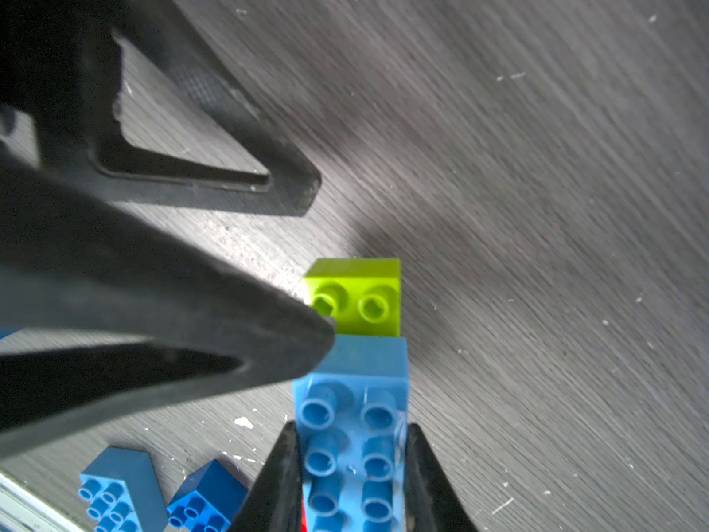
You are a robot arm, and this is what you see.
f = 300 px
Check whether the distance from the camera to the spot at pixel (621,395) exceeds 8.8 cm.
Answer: Yes.
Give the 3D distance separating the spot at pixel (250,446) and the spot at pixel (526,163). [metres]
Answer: Somewhere around 0.199 m.
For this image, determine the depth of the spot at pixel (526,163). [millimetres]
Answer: It's 108 mm away.
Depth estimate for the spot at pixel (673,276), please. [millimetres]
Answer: Depth: 110 mm.
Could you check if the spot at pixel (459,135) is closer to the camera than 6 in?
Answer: Yes.
